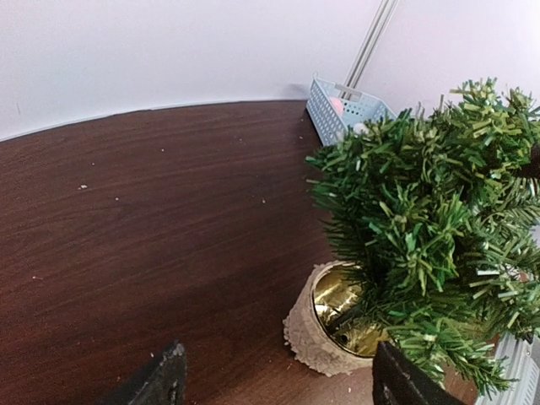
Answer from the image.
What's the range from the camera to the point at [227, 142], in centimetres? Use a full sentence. Looking through the camera, the point at [227, 142] is about 47.8 centimetres away.
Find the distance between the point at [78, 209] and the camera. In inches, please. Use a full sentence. The range from the camera to the point at [78, 209] is 11.4 inches.
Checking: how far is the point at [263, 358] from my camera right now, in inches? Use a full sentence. Measured from the camera, the point at [263, 358] is 9.8 inches away.
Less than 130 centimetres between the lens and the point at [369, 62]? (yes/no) yes
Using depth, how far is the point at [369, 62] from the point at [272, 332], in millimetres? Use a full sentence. The estimated distance from the point at [272, 332] to the point at [369, 62] is 833 millimetres.
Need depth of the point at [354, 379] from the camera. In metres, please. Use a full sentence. The depth of the point at [354, 379] is 0.254 metres.
